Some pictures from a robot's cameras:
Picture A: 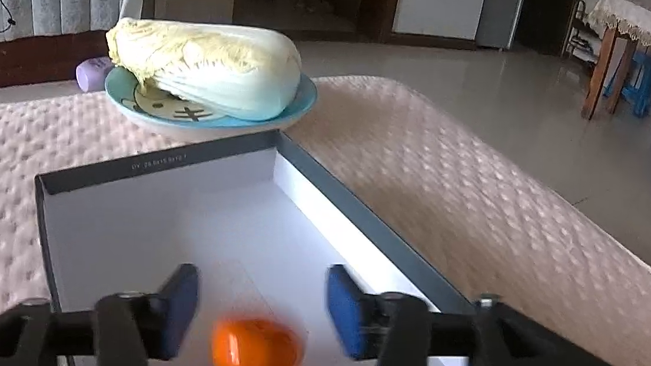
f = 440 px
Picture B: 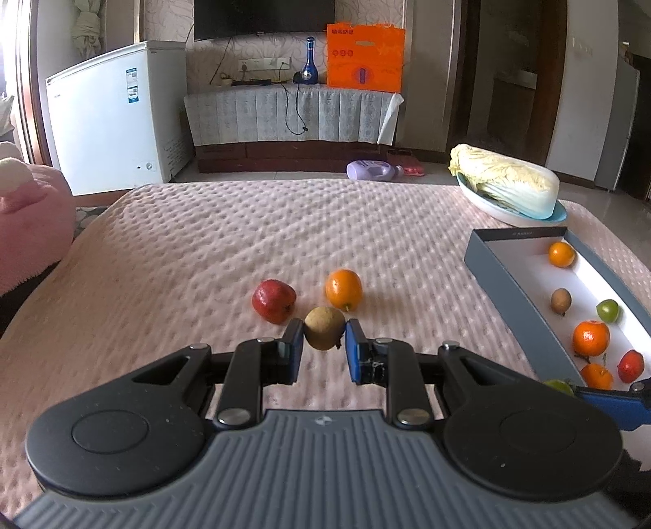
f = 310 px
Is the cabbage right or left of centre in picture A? left
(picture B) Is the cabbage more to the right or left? right
